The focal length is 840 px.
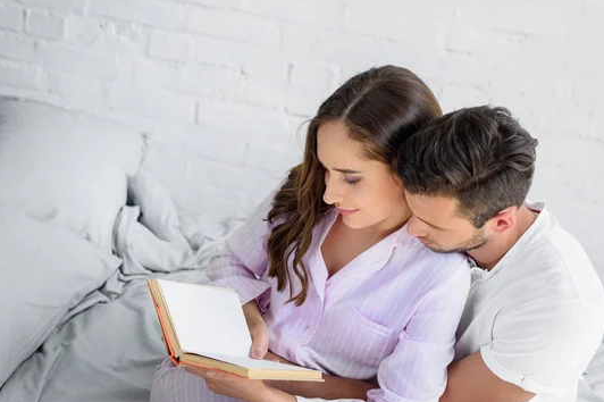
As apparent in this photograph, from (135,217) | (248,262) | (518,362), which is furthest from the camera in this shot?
(135,217)

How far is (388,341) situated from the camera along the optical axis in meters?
1.49

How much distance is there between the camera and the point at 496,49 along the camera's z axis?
2383 mm

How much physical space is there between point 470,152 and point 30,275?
3.25ft

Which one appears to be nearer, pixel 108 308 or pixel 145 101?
pixel 108 308

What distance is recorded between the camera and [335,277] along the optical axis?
60.1 inches

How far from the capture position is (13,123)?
2312 millimetres

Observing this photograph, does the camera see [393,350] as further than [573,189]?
No

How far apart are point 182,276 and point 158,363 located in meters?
0.40

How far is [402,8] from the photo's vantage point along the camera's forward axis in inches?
93.6

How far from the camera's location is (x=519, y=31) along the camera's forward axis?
2.36 metres

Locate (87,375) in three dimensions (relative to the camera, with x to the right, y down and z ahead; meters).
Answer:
(-0.43, 0.35, 1.68)

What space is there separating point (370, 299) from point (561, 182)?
1188 millimetres

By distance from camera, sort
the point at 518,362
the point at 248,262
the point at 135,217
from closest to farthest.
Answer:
the point at 518,362, the point at 248,262, the point at 135,217

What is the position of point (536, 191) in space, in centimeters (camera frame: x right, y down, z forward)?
(70, -3, 249)

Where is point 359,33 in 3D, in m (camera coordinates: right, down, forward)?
(0.17, -0.48, 2.41)

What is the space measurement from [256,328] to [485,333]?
0.42 meters

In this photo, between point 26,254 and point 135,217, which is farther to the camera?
point 135,217

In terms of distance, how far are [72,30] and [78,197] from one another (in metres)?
0.64

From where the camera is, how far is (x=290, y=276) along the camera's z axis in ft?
5.21

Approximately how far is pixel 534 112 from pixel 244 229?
111cm

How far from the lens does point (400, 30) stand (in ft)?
7.86

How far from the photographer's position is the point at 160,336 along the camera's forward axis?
1.86 metres
